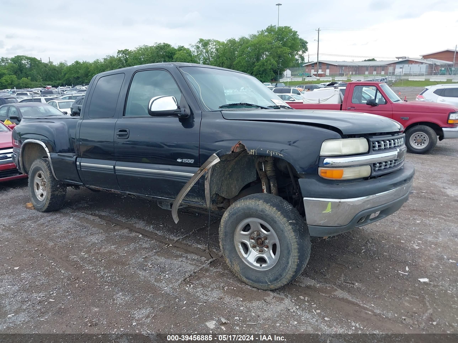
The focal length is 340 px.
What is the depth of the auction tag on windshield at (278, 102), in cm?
422.3
